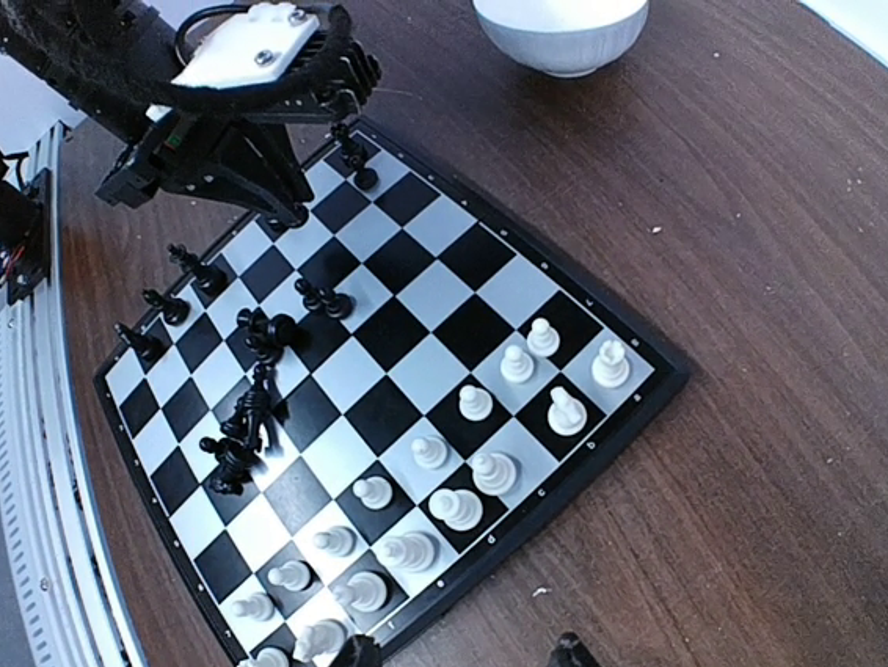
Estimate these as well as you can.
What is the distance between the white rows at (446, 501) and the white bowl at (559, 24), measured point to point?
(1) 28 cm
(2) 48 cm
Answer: (1)
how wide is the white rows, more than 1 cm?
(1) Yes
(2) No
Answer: (1)
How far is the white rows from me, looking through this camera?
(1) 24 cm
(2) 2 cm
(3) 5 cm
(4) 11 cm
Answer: (1)
